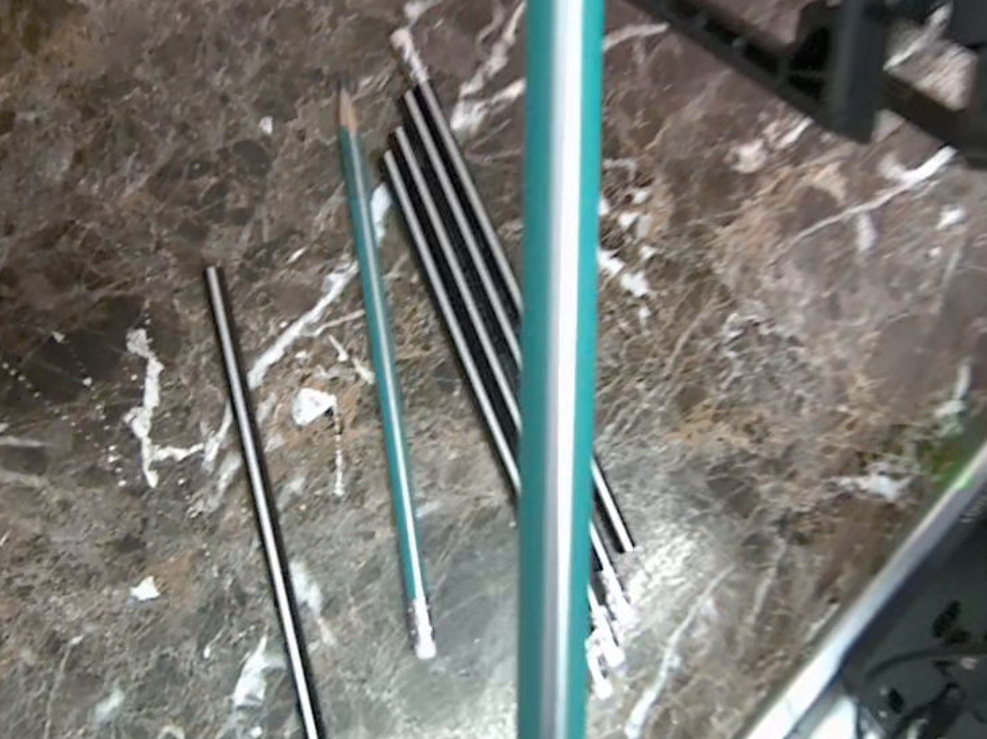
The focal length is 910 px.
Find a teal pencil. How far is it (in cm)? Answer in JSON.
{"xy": [350, 146], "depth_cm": 31.1}
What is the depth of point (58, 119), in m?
0.29
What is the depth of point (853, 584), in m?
0.35
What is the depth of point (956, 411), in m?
0.37
